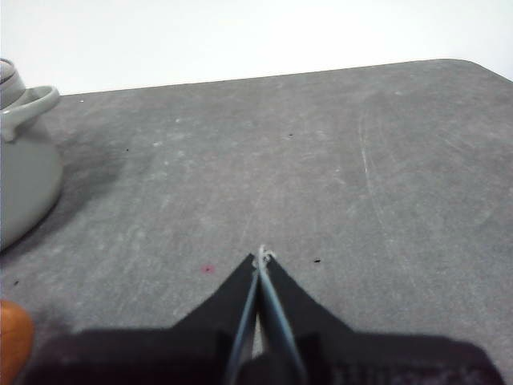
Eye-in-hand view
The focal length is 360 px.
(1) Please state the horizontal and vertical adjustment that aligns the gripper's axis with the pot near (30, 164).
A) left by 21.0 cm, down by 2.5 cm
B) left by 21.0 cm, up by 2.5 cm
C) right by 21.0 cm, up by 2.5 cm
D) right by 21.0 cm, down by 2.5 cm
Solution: A)
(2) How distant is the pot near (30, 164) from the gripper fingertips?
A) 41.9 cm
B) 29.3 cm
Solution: B)
